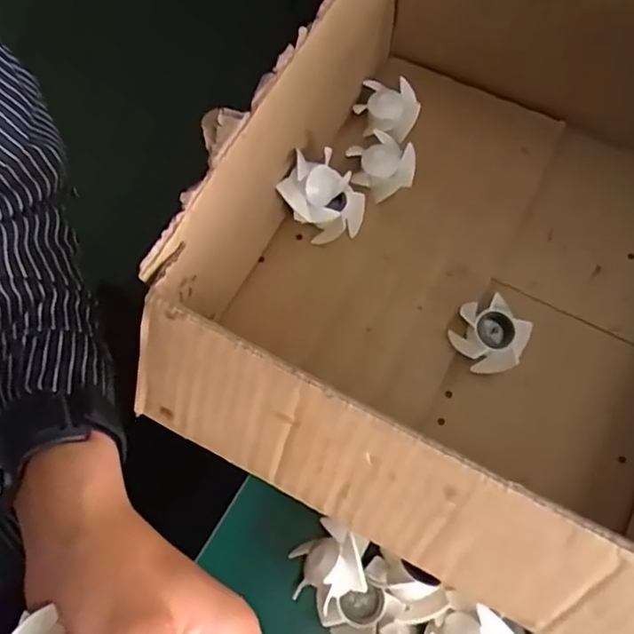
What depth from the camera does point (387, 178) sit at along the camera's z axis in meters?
0.410

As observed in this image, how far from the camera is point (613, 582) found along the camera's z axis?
0.245m

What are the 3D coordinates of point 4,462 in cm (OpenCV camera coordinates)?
(-14.8, 6.9, 30.3)

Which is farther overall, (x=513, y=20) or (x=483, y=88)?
(x=483, y=88)

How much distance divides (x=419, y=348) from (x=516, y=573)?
149 mm

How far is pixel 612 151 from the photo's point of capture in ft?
1.450

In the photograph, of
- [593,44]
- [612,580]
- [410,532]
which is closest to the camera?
[612,580]

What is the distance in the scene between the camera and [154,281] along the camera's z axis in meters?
0.284

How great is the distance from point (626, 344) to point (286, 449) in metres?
0.232

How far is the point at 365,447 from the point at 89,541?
120 millimetres

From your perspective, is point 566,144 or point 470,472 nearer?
point 470,472

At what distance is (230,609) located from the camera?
0.893 ft

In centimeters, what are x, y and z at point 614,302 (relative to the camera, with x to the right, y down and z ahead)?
(18.8, -0.9, 40.2)

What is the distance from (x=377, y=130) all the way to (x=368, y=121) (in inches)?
0.64

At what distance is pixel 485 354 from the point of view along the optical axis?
366 mm

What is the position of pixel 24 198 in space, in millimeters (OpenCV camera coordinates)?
(-174, -70, 379)

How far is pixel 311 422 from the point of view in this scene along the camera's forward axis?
0.268 m

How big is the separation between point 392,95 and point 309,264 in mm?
133

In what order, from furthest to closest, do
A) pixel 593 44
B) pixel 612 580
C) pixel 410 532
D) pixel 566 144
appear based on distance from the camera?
pixel 566 144 > pixel 593 44 > pixel 410 532 > pixel 612 580

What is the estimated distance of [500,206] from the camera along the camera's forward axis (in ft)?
1.369

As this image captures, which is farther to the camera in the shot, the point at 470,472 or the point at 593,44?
the point at 593,44

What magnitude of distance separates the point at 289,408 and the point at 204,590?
86mm

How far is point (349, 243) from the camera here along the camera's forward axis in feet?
1.320
